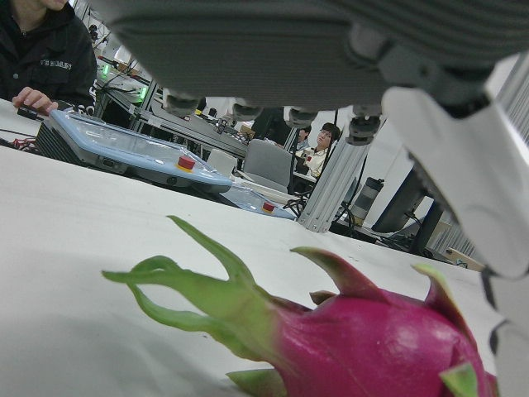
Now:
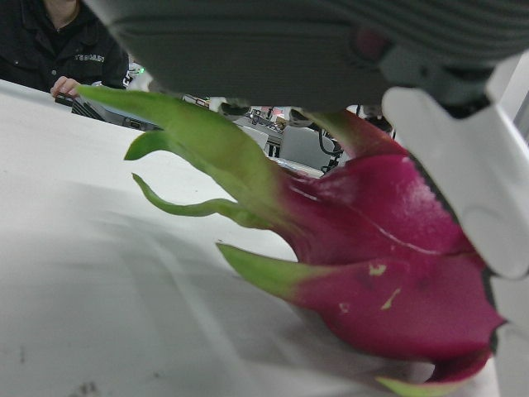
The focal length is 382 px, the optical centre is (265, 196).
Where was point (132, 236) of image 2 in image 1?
[126, 346]
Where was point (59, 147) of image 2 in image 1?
[41, 218]
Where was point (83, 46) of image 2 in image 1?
[50, 52]
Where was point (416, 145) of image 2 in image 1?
on the gripper
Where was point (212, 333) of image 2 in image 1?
out of view
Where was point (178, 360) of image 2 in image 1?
out of view
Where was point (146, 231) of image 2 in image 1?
[138, 337]
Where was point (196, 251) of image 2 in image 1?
[186, 357]
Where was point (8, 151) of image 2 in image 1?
out of view
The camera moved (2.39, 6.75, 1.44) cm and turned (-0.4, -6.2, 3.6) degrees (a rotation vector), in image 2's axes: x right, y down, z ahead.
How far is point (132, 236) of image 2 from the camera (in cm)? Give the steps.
Same point in image 1: (126, 346)
Lens distortion: small
Without the rotation = (126, 346) rotated by (0.4, 6.2, -3.6) degrees = (181, 345)
Shift in y = 345 - 236 = 109 px
Pixels from centre = 345 - 196 = 149 px
Depth = (focal length * move down - pixels from centre * move ahead) / shift = (382 * 6.75 - 149 * 1.44) / 109 = (2578.5 - 214.56) / 109 = 2363.94 / 109 = 21.7 cm
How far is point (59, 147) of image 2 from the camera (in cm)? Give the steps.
Same point in image 1: (41, 218)
Lens distortion: small
Without the rotation = (41, 218) rotated by (0.4, 6.2, -3.6) degrees = (95, 226)
Shift in y = 226 - 147 = 79 px
Pixels from centre = 226 - 196 = 30 px
Depth = (focal length * move down - pixels from centre * move ahead) / shift = (382 * 6.75 - 30 * 1.44) / 79 = (2578.5 - 43.2) / 79 = 2535.3 / 79 = 32.1 cm
